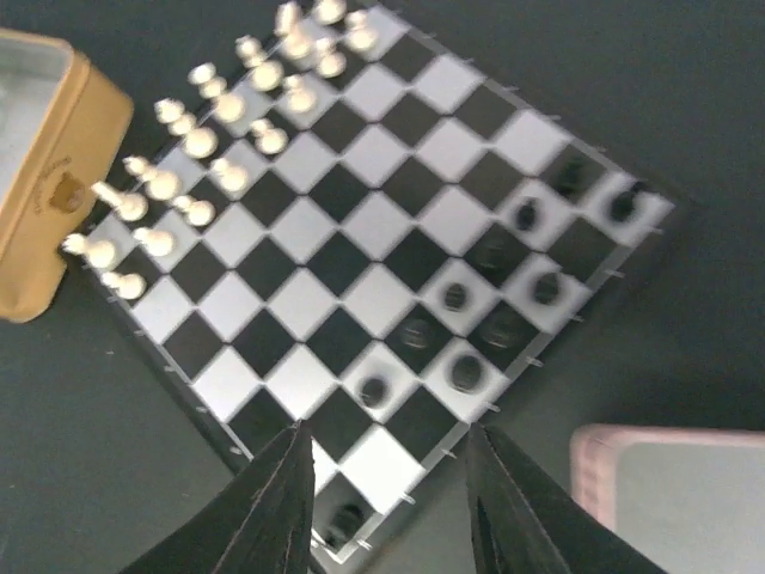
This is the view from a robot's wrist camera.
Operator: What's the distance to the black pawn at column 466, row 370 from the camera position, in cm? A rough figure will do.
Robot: 24 centimeters
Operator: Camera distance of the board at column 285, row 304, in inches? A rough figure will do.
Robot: 11 inches
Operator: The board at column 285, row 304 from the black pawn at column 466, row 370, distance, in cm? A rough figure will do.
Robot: 11 centimeters
